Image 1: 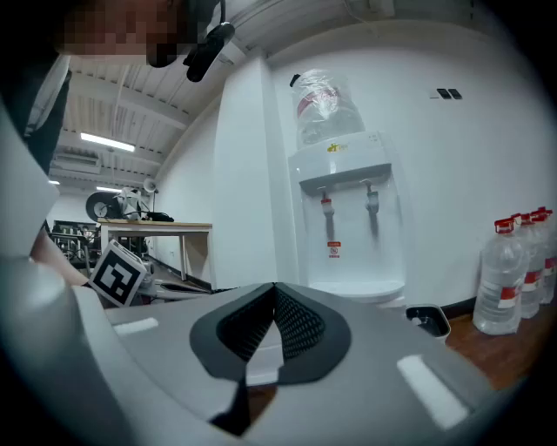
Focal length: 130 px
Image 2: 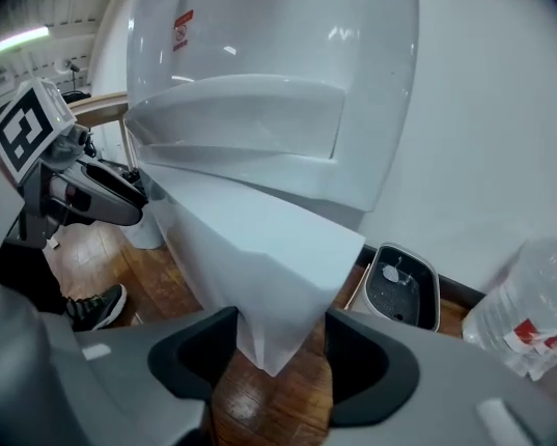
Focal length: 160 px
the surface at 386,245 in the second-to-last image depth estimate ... 26.0cm
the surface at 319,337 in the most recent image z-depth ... 32.1cm
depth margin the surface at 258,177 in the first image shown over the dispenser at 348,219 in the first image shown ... 36.1cm
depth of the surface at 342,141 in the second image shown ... 7.3cm
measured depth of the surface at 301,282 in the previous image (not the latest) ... 33.1cm
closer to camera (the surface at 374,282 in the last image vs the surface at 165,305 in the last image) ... the surface at 374,282 in the last image
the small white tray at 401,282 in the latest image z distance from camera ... 31.1cm
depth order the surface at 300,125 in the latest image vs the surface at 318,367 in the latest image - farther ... the surface at 318,367 in the latest image
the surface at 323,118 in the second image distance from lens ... 6.9cm
